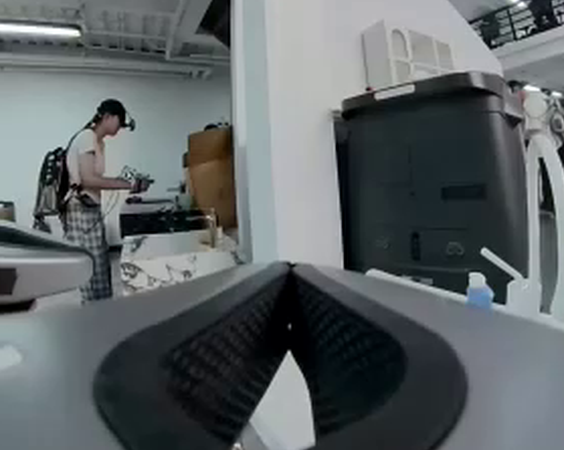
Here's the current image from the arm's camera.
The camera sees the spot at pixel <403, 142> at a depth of 84 cm.
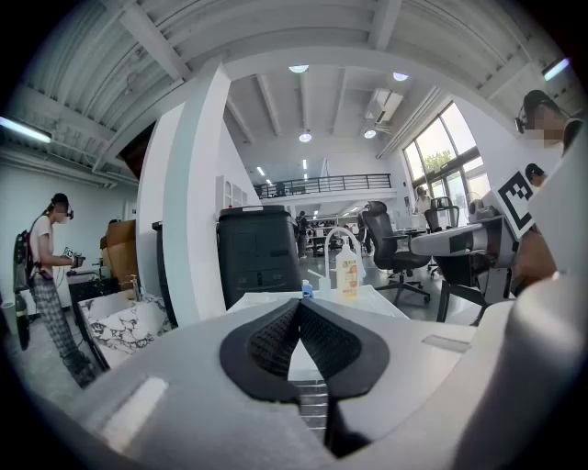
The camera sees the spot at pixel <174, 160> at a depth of 60 cm.
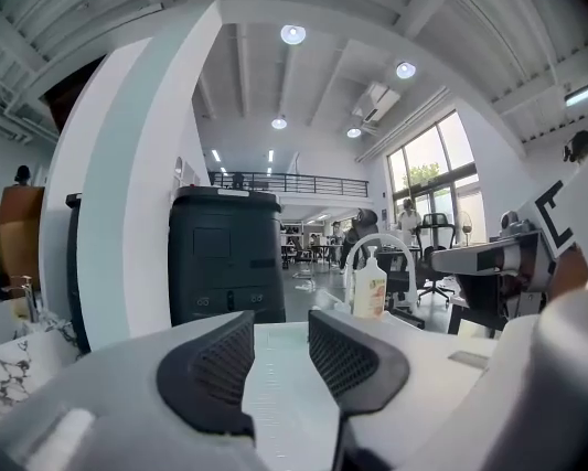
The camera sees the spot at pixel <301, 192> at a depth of 616 cm.
